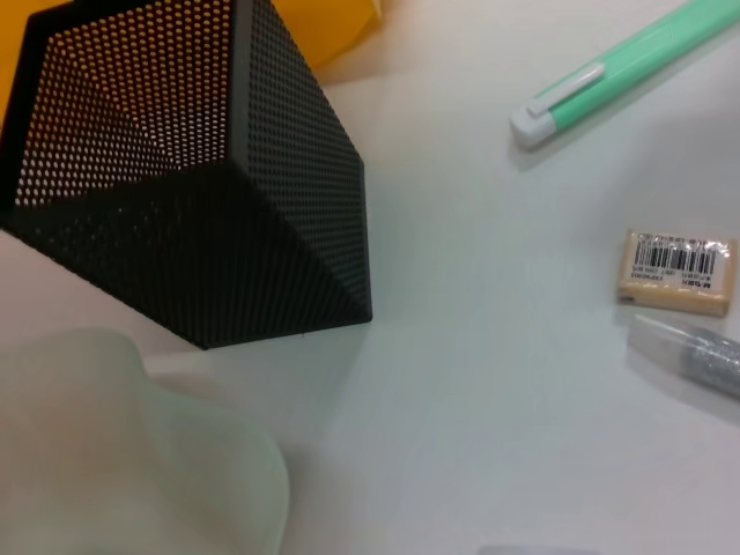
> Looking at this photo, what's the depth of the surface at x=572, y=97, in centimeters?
Roughly 25.5 cm
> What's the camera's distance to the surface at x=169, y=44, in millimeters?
Roughly 222 mm
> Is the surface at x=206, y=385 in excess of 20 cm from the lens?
Yes
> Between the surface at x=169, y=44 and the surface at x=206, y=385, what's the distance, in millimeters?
Roughly 123 mm
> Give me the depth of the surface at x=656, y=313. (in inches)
Roughly 8.8 in
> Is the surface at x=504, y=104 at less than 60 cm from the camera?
Yes
